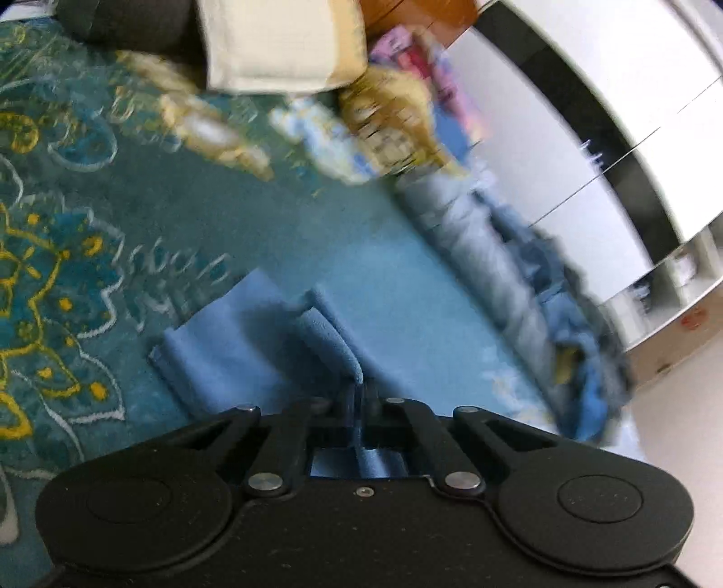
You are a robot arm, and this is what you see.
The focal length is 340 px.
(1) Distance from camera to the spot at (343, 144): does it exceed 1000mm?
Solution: no
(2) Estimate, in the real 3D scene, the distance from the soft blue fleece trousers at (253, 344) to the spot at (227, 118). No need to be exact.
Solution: 256mm
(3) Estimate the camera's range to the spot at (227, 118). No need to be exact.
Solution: 289mm
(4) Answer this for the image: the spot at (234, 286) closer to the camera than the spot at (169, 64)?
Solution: yes
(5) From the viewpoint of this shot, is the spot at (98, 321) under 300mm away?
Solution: yes
